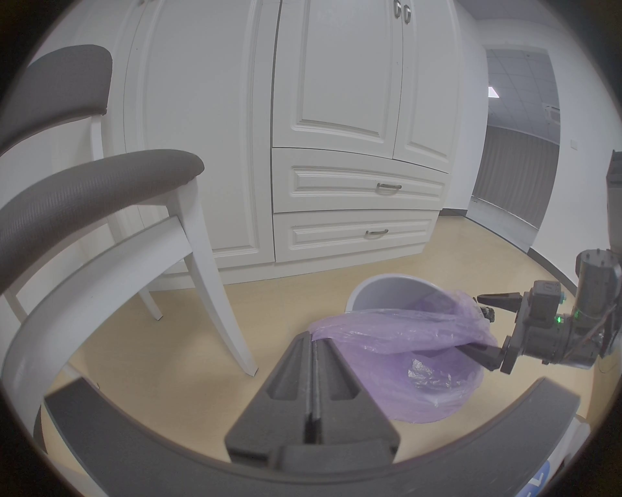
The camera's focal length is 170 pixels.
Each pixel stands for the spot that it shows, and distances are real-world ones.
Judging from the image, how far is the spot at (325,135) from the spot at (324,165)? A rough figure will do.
~0.08 metres

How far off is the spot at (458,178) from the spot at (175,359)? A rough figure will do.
Somewhere around 2.45 metres.

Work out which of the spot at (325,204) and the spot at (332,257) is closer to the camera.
The spot at (325,204) is in front.

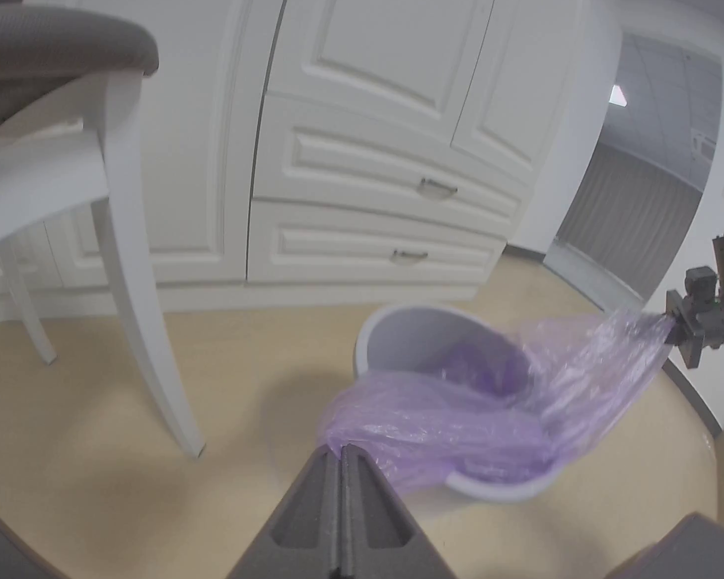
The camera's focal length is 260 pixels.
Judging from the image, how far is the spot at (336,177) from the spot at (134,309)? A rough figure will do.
~0.42 metres

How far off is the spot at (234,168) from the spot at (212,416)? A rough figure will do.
Somewhere around 0.41 metres.

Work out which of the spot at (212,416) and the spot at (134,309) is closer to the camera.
The spot at (134,309) is in front.

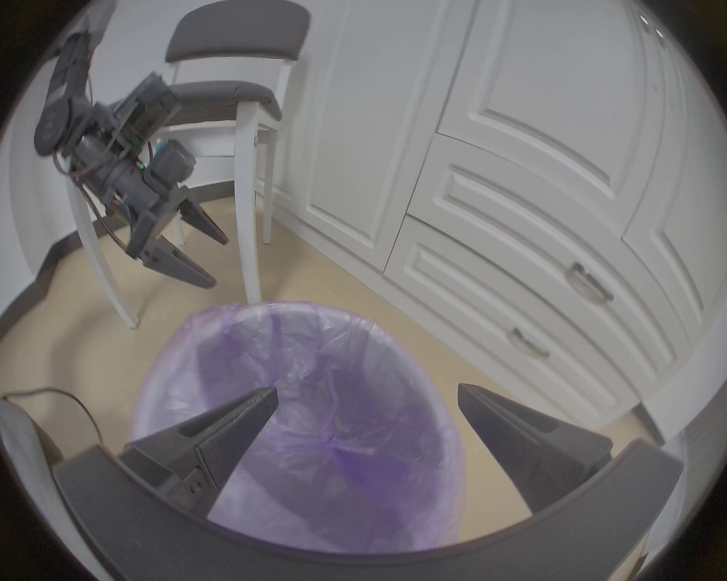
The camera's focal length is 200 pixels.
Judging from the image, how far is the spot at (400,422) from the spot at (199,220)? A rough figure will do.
~0.33 metres

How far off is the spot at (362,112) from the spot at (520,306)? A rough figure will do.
Somewhere around 0.57 metres.

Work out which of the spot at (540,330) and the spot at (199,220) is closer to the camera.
The spot at (199,220) is in front.

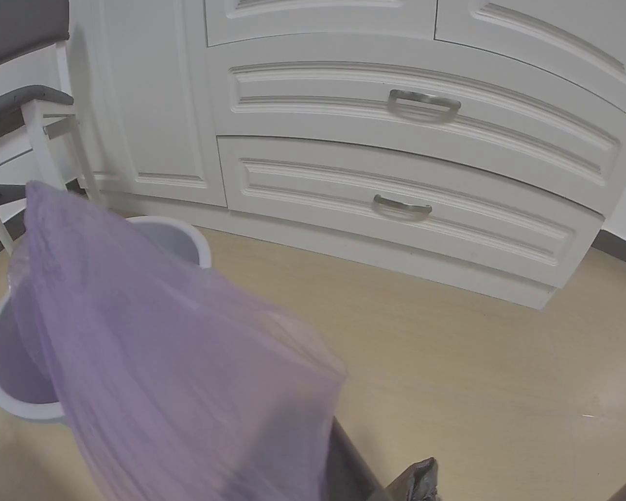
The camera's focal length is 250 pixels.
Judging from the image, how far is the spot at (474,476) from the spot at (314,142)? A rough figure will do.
~0.58 metres

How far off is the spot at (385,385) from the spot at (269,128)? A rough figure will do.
Somewhere around 0.49 metres.

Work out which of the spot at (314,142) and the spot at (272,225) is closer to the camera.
The spot at (314,142) is in front.

